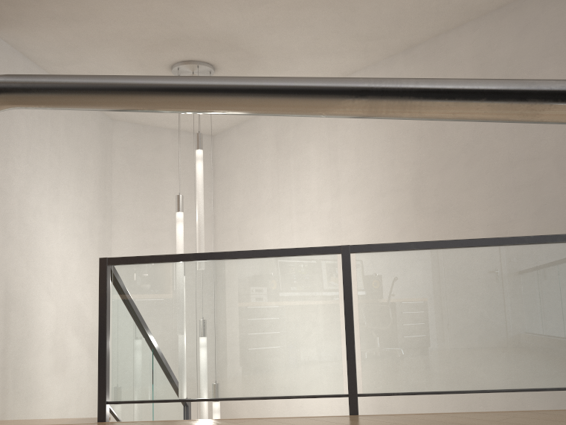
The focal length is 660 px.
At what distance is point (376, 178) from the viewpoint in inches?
218

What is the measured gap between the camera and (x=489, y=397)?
178 inches

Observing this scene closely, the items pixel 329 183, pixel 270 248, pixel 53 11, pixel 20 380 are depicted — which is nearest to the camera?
pixel 53 11

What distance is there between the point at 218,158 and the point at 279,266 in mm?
3735

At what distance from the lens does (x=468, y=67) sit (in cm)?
484

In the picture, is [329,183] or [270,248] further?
[270,248]

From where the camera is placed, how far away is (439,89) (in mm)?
225

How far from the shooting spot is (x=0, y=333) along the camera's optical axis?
4744mm

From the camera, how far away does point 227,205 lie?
7.38 m

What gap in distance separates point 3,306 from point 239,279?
1.88 m

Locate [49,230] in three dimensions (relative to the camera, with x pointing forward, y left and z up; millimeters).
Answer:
(5531, 1927, -147)

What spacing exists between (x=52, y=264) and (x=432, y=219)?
3124 mm

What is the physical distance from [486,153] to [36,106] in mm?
4686

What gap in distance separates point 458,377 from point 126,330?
2.04 meters

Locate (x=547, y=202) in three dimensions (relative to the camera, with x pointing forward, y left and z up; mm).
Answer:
(4254, -1734, 63)

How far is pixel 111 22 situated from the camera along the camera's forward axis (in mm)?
4736

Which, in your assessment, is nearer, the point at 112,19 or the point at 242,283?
the point at 242,283

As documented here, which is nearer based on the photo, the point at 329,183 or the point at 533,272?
the point at 533,272

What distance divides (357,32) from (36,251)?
3.04 m

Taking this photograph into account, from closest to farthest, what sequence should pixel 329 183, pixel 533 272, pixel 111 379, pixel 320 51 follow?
pixel 533 272 → pixel 111 379 → pixel 320 51 → pixel 329 183

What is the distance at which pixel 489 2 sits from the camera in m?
4.57

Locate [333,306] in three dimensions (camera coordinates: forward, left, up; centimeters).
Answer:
(400, -31, -57)

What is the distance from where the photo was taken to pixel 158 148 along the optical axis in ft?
23.9
